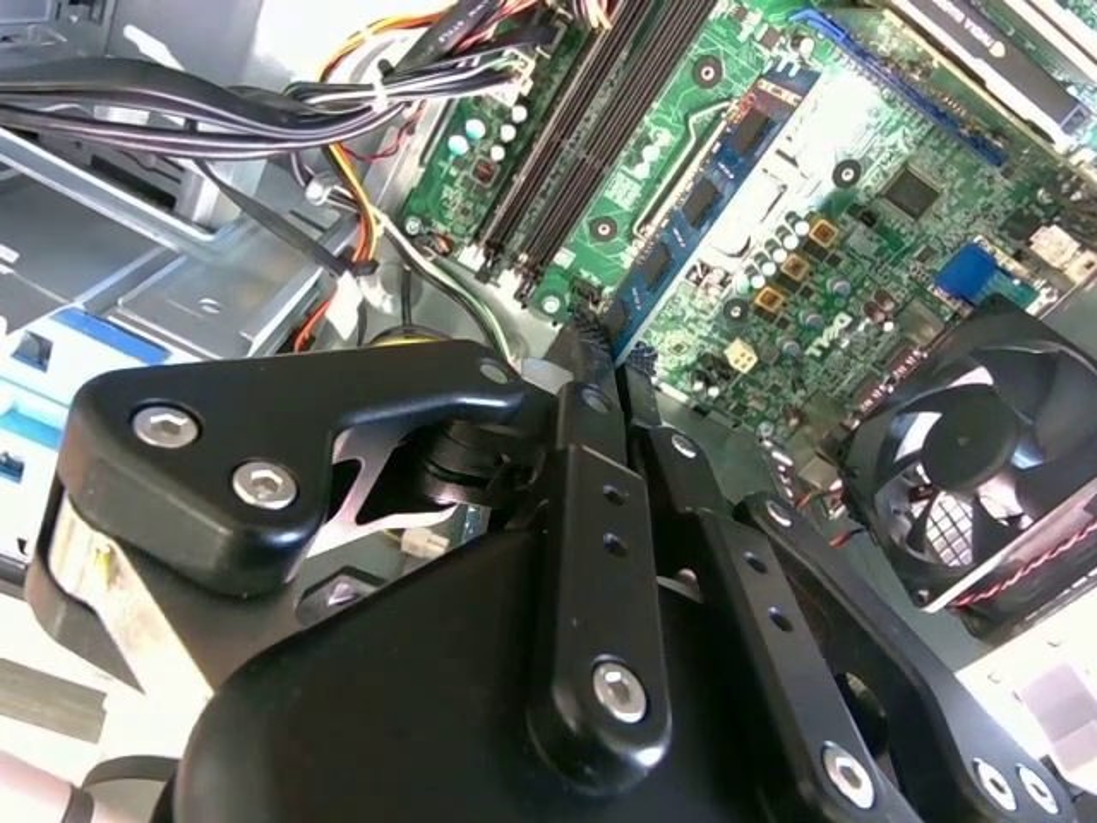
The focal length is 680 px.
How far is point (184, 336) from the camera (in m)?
0.179
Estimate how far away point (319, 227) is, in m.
0.305
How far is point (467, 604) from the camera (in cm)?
7.4
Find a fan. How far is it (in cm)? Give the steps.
Location: (977, 479)
Edges: (876, 537), (1078, 354)
Size in the image = √((1078 - 876)² + (537 - 354)²) = 273 px
Physical size ≈ 9.2 cm
Depth = focal length · physical size / size in the image = 680 · 9.2 / 273 = 22.9 cm
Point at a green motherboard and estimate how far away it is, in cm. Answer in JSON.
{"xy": [856, 259], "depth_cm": 30.7}
